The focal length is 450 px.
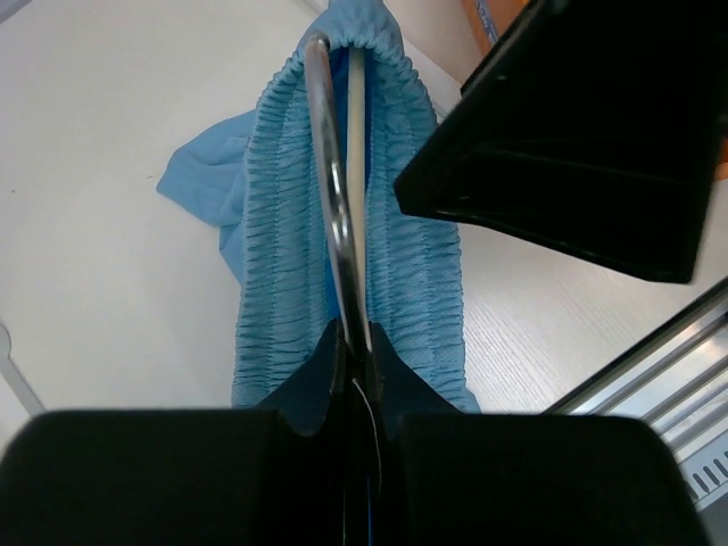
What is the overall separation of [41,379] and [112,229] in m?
0.17

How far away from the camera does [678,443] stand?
389mm

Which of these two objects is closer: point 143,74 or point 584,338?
point 584,338

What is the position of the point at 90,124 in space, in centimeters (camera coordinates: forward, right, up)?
(48.7, -30.5, 16.9)

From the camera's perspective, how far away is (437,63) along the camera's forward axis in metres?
0.45

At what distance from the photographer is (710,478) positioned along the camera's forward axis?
0.38m

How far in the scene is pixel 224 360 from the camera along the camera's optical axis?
1.442ft

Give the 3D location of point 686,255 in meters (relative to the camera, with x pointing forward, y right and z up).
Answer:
(0.091, 0.067, 0.005)

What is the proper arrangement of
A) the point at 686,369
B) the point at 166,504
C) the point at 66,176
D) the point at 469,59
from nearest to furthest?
the point at 166,504 < the point at 686,369 < the point at 469,59 < the point at 66,176

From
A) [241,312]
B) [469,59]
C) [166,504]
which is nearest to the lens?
[166,504]

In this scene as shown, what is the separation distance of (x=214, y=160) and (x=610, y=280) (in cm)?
40.5

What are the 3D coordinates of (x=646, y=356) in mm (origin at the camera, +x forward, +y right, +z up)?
(401, 256, -73)

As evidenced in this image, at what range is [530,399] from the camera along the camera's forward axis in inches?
16.00

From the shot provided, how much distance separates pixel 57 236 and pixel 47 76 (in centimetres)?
18.8

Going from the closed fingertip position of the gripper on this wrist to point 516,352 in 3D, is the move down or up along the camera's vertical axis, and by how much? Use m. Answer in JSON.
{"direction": "down", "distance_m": 0.051}

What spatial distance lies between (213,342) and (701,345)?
45.9cm

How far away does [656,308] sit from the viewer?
405mm

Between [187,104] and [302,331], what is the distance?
40.6 centimetres

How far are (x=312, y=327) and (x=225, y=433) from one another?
0.14m

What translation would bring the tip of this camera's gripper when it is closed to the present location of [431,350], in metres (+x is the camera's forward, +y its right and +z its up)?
(0.037, 0.030, -0.012)

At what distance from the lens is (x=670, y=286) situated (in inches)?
16.01

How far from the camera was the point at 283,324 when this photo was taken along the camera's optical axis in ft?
0.57

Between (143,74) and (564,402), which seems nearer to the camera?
(564,402)

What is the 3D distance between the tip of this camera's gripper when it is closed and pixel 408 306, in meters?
0.05

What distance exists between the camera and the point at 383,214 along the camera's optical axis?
0.19m

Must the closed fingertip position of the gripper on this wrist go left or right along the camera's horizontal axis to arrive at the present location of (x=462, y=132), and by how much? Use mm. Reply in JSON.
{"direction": "right", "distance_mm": 26}

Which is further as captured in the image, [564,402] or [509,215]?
[564,402]
